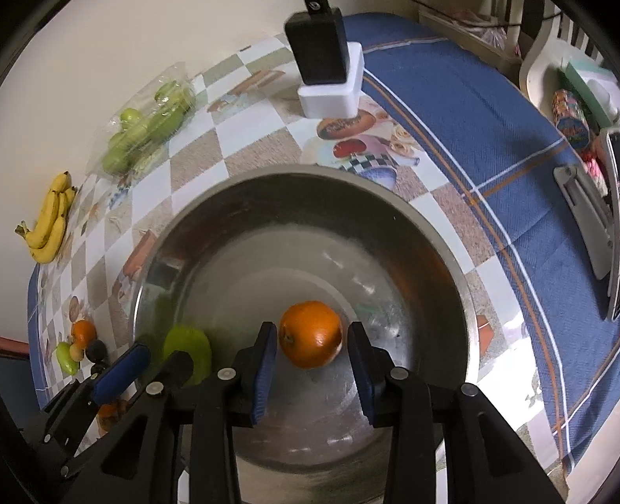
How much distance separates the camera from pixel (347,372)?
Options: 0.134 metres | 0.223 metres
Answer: 0.134 metres
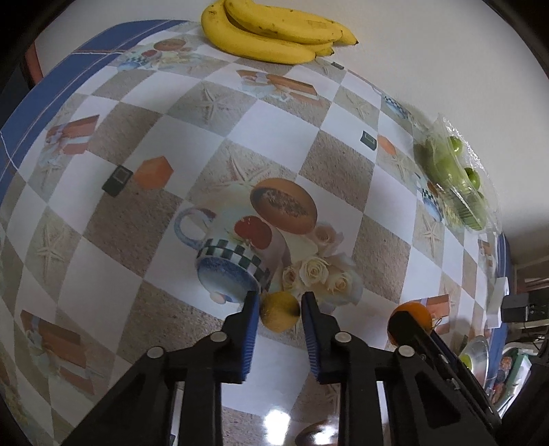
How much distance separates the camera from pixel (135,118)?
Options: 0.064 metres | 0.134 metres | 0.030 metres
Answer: 0.134 metres
